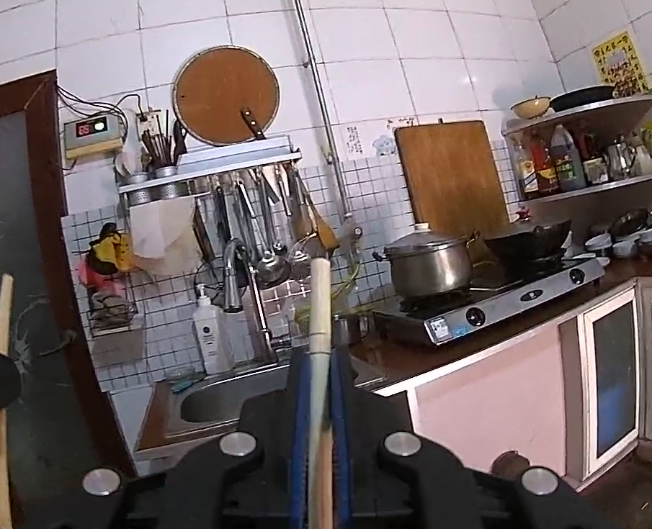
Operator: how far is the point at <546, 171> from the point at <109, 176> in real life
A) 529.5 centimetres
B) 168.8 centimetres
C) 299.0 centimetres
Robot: B) 168.8 centimetres
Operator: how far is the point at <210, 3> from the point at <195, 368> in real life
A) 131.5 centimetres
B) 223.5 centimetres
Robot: A) 131.5 centimetres
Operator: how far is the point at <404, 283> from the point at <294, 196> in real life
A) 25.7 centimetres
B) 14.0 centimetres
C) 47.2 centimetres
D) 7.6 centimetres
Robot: C) 47.2 centimetres
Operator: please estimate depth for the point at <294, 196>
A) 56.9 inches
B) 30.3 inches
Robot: A) 56.9 inches
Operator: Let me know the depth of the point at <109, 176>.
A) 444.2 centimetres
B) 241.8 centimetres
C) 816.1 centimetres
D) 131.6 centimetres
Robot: D) 131.6 centimetres
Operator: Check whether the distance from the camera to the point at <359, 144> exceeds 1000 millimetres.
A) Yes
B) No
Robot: A) Yes
